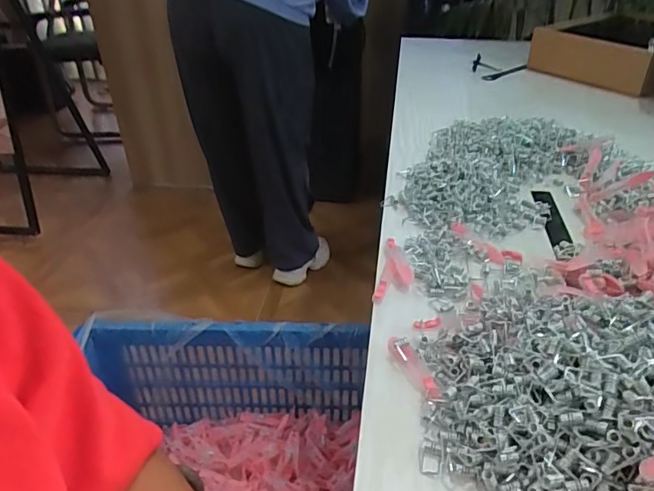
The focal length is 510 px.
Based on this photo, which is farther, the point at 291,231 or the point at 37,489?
the point at 291,231

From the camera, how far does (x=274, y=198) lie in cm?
136.0

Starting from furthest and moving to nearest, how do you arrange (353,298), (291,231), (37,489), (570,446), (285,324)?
(353,298), (291,231), (285,324), (570,446), (37,489)

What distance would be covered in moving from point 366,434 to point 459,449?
65 mm

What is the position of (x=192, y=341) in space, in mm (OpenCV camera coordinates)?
(-250, 180, 953)

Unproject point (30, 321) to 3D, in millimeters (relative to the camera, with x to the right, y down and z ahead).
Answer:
(-136, 35, 234)

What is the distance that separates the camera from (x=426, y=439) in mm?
360

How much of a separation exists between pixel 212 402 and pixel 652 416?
0.90 m

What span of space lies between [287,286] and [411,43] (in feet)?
2.77

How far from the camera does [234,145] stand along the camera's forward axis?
1.28 metres

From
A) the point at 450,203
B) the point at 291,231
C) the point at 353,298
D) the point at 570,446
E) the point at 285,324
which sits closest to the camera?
the point at 570,446

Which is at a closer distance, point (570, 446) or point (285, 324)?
point (570, 446)

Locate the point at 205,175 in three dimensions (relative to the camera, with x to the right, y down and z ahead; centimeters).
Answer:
(-47.0, -27.0, 196.8)

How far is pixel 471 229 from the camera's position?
59.3 cm

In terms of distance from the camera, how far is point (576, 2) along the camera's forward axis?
1967 millimetres

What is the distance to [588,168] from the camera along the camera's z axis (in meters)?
0.72

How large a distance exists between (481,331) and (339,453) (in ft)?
2.05

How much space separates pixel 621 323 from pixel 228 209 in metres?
1.22

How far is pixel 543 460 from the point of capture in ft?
1.05

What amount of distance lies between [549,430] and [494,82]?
1091mm

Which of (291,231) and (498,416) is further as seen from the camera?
(291,231)

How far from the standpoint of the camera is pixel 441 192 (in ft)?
2.10

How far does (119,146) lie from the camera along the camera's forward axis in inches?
94.18
